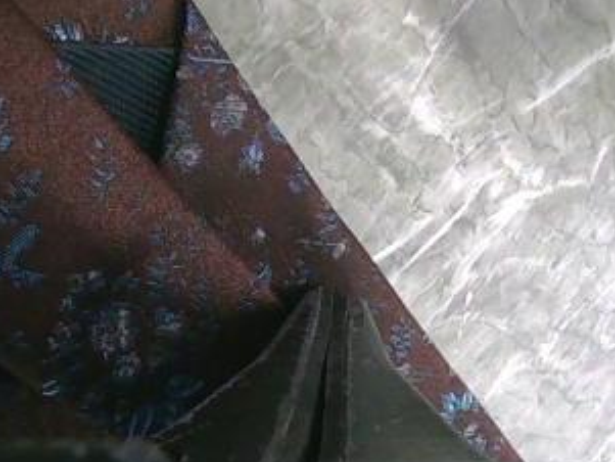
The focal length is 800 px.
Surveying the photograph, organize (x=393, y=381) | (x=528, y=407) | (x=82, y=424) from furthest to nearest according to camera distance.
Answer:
(x=528, y=407) > (x=82, y=424) > (x=393, y=381)

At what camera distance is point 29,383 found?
4.51 inches

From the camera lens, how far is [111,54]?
0.113 meters

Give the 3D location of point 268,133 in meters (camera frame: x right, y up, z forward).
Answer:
(-0.006, 0.016, 0.130)

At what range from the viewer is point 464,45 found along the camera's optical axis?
0.508 ft

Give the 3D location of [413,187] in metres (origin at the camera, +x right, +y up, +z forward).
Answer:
(0.021, 0.009, 0.160)

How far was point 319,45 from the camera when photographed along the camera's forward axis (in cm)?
13.5

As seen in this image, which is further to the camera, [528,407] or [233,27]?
[528,407]

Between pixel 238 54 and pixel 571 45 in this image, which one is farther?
pixel 571 45

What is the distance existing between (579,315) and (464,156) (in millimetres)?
74

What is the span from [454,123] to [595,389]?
115mm

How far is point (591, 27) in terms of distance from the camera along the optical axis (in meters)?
0.175

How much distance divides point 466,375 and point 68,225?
0.373ft

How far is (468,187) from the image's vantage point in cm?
16.9

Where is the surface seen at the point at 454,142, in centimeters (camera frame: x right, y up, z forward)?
(3.0, 1.8, 16.2)

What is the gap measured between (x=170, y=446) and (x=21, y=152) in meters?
0.046

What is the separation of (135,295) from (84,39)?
37 mm

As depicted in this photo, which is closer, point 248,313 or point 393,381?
point 393,381

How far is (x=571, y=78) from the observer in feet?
0.583

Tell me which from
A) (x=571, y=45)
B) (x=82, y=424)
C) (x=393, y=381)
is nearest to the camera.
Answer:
(x=393, y=381)

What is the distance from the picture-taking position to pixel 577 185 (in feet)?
0.632

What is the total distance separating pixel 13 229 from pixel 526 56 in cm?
11.0

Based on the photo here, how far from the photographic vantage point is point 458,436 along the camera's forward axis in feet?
0.274
